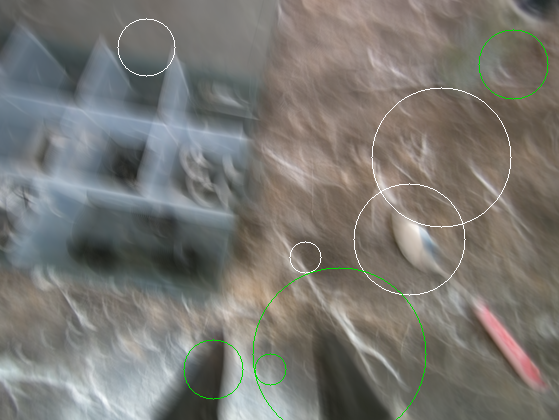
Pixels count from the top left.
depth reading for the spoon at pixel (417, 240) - 0.238m
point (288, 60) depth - 0.298m
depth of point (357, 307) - 0.230m
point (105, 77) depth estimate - 0.218m
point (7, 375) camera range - 0.190m
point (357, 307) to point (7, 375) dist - 0.305m
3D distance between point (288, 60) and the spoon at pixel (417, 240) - 0.247m
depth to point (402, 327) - 0.229m
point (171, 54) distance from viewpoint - 0.285m
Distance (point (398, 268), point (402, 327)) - 0.050m
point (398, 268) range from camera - 0.242m
